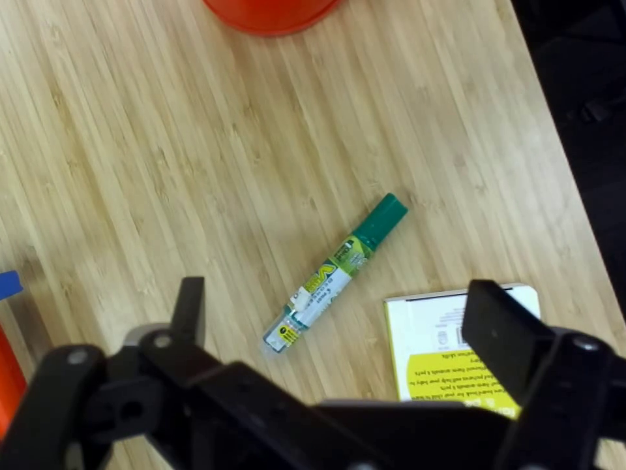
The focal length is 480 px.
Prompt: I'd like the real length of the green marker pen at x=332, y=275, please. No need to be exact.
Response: 13 cm.

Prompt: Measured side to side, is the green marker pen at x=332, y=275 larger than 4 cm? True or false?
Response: False.

